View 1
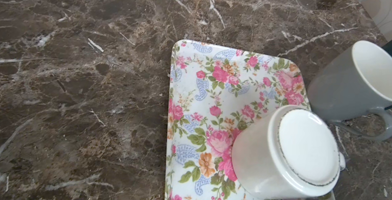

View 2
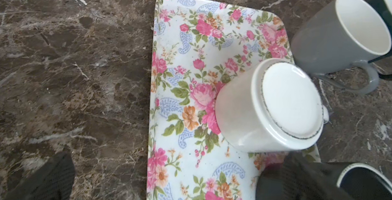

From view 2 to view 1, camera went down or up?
up
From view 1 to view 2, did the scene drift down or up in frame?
up
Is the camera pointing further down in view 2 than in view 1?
yes
